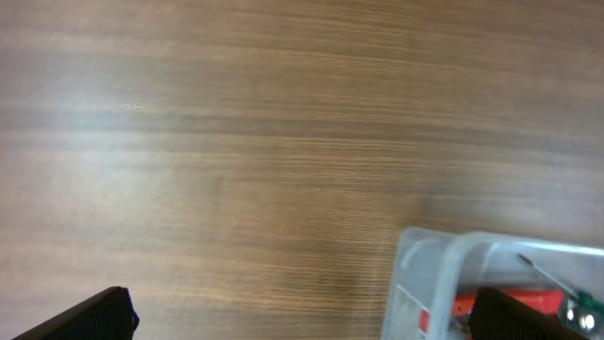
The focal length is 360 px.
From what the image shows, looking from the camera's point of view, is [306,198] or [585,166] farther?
[585,166]

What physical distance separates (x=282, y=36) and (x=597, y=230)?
1.068 ft

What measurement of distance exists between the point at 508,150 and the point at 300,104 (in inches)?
7.21

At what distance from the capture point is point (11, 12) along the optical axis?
259 millimetres

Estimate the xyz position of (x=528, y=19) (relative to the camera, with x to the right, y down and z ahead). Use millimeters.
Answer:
(196, -130, 307)

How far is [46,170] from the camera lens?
0.261 m

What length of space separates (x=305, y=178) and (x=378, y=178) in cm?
6.0

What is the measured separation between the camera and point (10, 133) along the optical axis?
0.848 ft

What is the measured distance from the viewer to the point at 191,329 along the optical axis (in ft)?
0.896

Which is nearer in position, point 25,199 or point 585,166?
point 25,199

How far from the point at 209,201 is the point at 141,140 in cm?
6.7

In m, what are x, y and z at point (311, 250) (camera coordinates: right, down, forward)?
(0.008, 0.064, 0.284)

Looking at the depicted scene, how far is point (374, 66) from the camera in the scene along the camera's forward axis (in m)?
0.291

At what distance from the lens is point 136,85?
0.269m

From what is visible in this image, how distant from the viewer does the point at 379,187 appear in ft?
0.955

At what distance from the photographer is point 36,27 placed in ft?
0.855

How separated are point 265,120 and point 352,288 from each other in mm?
152

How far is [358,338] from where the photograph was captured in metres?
0.289

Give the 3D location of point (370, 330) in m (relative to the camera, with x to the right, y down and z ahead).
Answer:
(0.056, 0.132, 0.290)

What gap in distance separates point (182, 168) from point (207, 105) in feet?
0.168
